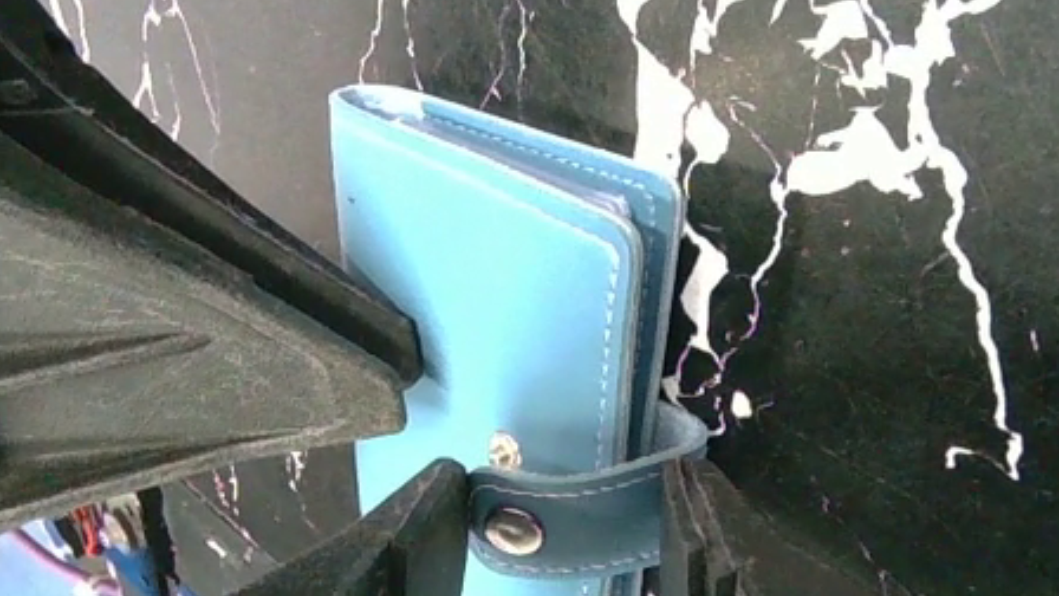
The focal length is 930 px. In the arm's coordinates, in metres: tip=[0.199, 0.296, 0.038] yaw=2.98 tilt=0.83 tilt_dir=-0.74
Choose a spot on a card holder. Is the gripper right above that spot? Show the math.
Card holder: at (525, 242)
Where the gripper would land: (563, 473)
Gap right in the picture ≈ -0.009 m
Gap up in the picture ≈ 0.036 m
Picture right, in the arm's axes = (cos(yaw), sin(yaw)) = (cos(2.98), sin(2.98)) = (-0.987, 0.161)
Picture up, in the arm's axes = (-sin(yaw), cos(yaw)) = (-0.161, -0.987)
Move = gap right × picture right + gap up × picture up = -0.009 × (-0.987, 0.161) + 0.036 × (-0.161, -0.987) = (0.003, -0.037) m
Goal = tip + move = (0.199, 0.296) + (0.003, -0.037) = (0.202, 0.259) m
Length of the move = √(0.003² + (-0.037)²) = 0.037 m
Lined up (within 0.02 m)? 0.037 ≥ 0.02, so no
